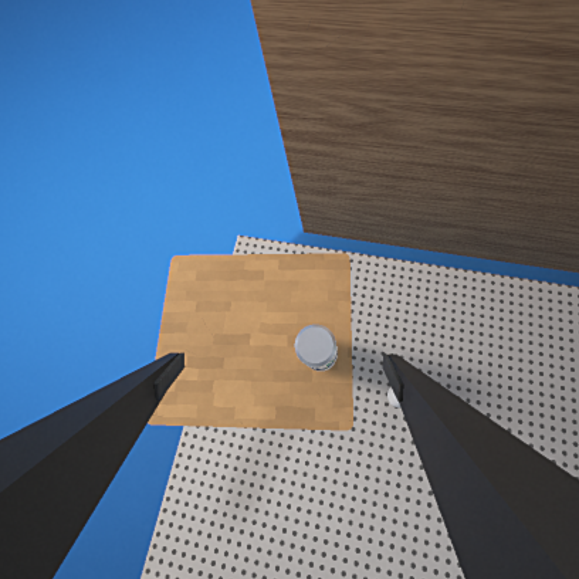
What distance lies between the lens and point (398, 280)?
0.581m

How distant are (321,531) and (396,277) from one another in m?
0.390

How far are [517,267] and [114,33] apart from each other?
2301 millimetres

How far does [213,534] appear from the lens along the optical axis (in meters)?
0.525

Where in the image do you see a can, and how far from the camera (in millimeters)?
(317,346), 438 millimeters

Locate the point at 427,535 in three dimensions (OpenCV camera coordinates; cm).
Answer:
(19.1, 33.2, 48.5)

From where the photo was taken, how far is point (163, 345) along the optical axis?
60.9cm

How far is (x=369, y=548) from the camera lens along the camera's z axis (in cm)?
49.2

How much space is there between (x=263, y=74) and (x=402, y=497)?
1.783 metres

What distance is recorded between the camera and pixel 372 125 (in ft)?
2.406

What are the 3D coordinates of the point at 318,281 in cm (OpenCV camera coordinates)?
(5.3, -1.6, 60.0)

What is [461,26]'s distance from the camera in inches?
19.30

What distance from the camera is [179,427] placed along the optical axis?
125.5 cm

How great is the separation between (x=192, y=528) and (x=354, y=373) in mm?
319

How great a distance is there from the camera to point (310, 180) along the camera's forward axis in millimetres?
1007
